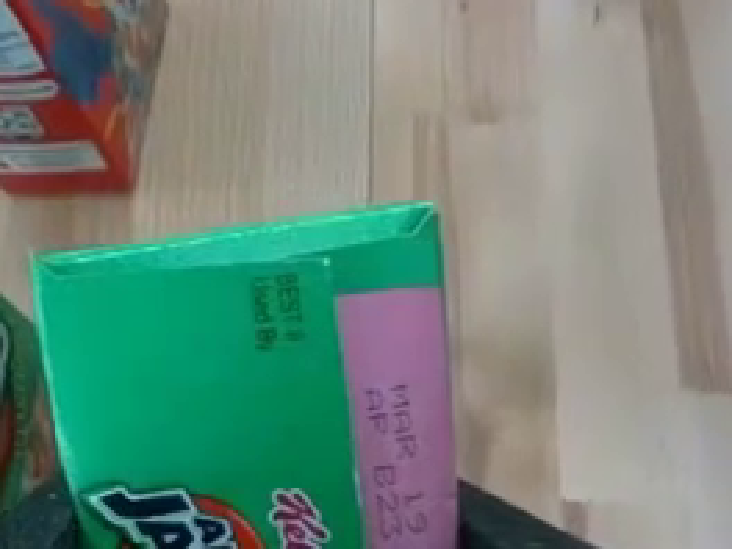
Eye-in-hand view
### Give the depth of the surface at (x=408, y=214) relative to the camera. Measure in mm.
94 mm

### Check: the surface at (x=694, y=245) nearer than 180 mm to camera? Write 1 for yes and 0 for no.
0

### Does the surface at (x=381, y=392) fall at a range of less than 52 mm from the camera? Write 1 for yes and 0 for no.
0

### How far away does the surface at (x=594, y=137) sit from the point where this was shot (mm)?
424 mm

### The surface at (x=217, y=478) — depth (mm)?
87 mm

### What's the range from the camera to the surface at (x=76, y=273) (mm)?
87 mm

